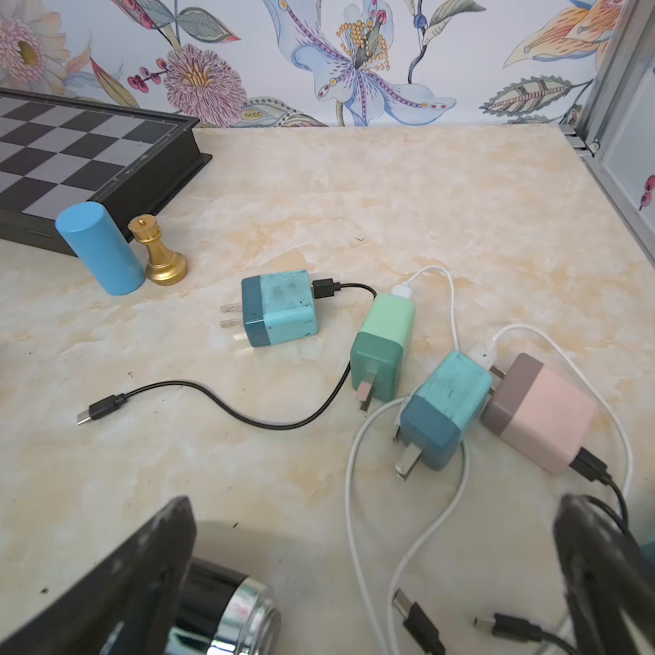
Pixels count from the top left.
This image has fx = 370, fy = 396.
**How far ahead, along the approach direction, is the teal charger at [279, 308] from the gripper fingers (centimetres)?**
14.7 cm.

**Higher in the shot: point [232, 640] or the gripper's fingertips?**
The gripper's fingertips.

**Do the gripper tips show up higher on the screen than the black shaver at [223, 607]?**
Yes.

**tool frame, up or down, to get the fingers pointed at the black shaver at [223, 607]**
Down.

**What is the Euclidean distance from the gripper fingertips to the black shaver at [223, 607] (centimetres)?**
8.7 cm.

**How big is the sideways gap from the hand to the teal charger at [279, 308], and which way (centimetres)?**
6.1 cm to the left.

